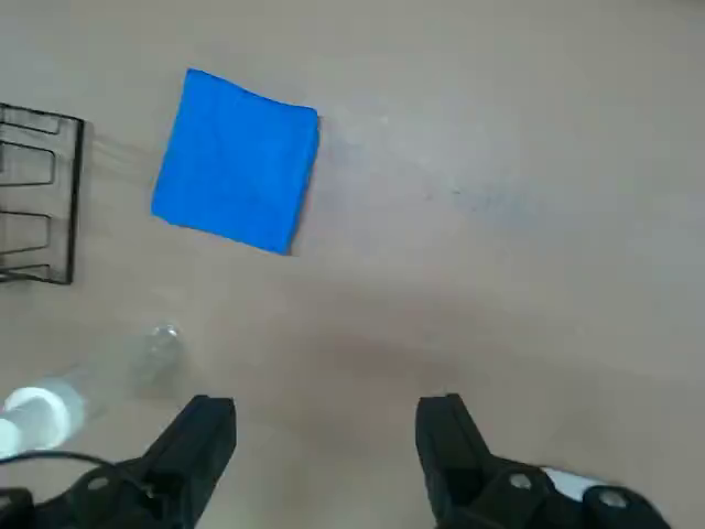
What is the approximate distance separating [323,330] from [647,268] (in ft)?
1.390

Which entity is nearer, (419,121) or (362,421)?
(419,121)

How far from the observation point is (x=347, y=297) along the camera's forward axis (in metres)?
0.569

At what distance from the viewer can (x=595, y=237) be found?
535mm

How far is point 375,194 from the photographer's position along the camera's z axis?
549mm

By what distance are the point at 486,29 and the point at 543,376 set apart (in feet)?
1.462

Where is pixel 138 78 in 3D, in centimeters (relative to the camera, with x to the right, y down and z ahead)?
(-28.4, -24.8, 55.1)

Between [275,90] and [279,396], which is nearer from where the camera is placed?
[275,90]

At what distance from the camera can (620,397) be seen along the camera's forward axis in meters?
0.559

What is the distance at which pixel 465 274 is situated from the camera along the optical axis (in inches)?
21.81

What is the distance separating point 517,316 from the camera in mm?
556

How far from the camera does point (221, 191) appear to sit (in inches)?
20.94

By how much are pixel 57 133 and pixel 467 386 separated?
64.9 cm

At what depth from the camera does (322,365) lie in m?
0.585

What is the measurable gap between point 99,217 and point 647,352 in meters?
0.753

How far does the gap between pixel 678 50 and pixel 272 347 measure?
0.622 m

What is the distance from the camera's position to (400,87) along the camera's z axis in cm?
52.9

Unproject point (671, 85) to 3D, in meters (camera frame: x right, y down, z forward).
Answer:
(0.377, -0.220, 0.505)

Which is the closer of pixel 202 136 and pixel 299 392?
pixel 202 136

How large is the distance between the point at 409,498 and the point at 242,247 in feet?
1.385

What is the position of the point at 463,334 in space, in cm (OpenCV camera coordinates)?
(14.2, 8.7, 56.4)
